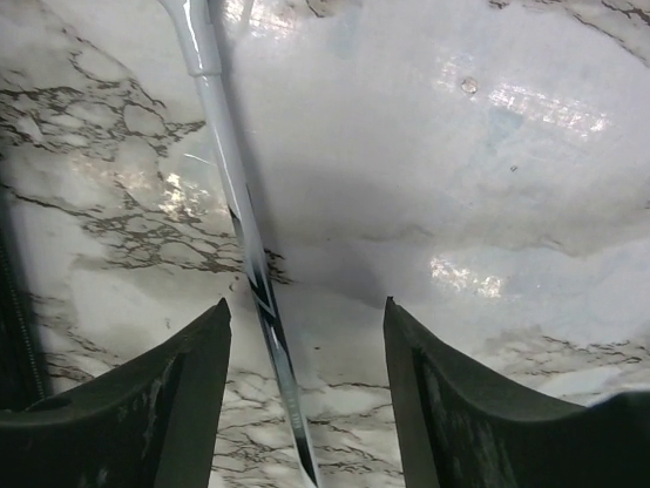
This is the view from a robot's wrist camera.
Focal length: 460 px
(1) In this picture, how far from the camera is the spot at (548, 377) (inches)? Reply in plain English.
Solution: It's 6.5in away.
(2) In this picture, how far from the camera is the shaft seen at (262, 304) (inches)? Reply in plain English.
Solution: It's 6.1in away.
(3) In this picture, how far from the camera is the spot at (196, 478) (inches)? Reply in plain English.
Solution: It's 4.2in away.
